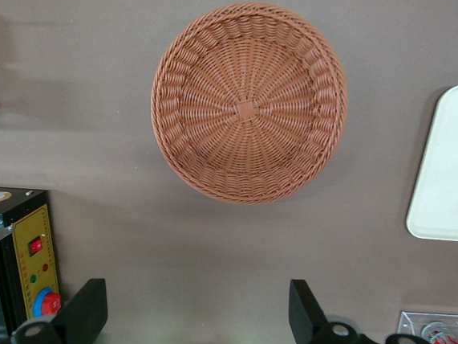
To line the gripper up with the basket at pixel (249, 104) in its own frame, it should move 57 millimetres to the right and 122 millimetres up.
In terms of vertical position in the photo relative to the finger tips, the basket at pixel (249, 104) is further up.
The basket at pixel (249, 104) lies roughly 390 millimetres from the fingertips.
